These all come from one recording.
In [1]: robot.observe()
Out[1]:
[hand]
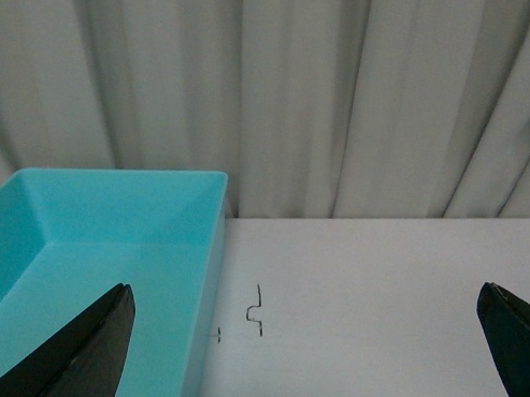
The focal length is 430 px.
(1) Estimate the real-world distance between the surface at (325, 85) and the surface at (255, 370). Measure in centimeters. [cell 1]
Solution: 30.0
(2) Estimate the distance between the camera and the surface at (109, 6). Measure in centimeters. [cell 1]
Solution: 42.7
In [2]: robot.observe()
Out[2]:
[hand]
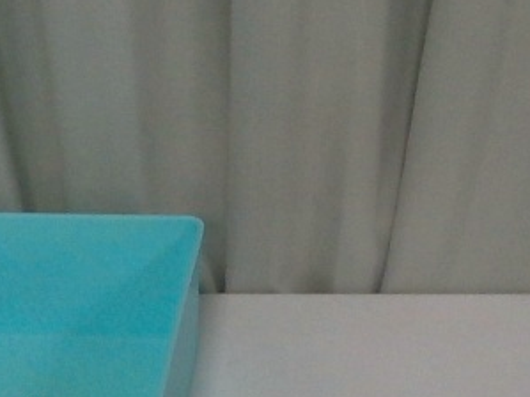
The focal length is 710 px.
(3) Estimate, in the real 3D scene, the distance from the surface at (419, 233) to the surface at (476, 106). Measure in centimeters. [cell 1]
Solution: 17.1
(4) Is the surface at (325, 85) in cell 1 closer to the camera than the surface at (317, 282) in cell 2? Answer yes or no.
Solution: yes
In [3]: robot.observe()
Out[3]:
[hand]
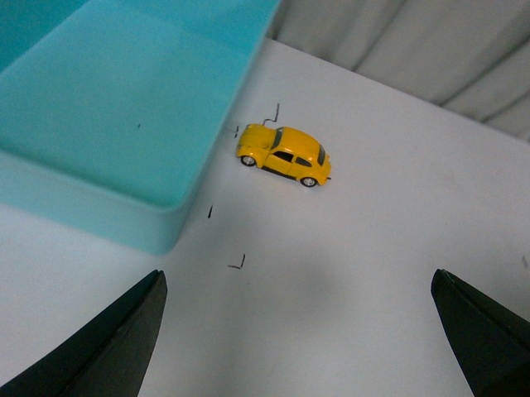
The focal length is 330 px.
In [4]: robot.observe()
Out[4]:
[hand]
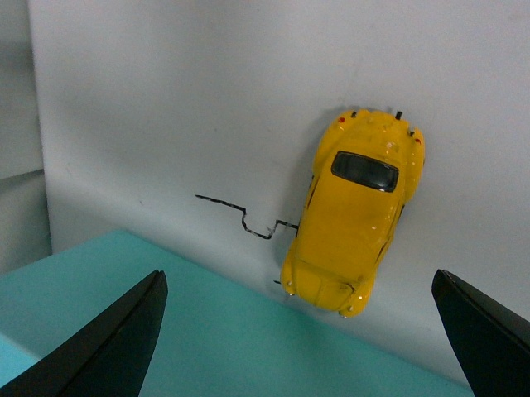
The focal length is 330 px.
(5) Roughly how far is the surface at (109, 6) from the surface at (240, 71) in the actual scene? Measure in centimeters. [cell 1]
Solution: 14.6
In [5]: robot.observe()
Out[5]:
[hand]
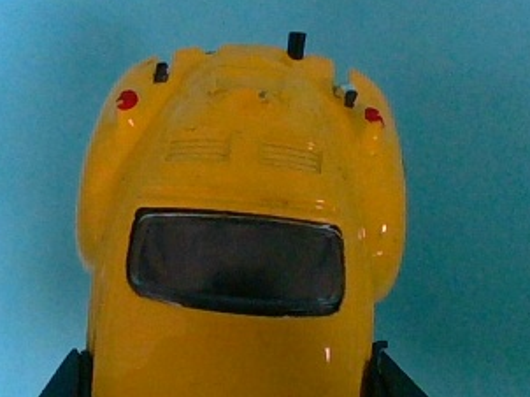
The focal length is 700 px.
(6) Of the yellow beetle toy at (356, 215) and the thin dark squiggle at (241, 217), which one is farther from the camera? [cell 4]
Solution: thin dark squiggle
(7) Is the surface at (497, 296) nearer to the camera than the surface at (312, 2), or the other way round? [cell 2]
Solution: surface at (312, 2)
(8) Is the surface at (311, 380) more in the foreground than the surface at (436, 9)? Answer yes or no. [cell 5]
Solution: yes
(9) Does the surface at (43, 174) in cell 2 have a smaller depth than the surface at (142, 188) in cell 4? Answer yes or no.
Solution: no
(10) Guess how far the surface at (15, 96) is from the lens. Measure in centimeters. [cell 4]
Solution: 21.8
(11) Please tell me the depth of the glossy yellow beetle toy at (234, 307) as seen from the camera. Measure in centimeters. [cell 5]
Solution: 8.2
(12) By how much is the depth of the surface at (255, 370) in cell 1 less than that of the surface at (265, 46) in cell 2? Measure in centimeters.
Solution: 8.3
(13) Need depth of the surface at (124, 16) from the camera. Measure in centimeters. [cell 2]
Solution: 45.0
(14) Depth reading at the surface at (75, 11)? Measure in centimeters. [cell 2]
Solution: 44.8
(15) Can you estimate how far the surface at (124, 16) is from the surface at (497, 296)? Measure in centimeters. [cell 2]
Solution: 36.6
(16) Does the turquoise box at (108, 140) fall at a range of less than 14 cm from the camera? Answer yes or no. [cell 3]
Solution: no
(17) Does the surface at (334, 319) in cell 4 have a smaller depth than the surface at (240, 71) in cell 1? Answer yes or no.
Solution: yes
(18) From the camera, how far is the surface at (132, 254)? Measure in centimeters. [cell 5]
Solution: 8.2
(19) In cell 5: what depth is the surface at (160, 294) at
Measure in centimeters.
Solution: 8.1
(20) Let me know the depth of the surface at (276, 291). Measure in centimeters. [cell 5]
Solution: 8.3
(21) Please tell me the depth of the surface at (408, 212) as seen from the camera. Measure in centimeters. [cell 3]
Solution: 39.6
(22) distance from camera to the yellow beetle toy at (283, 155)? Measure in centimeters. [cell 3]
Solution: 34.0
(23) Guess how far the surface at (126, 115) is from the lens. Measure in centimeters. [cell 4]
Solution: 20.0
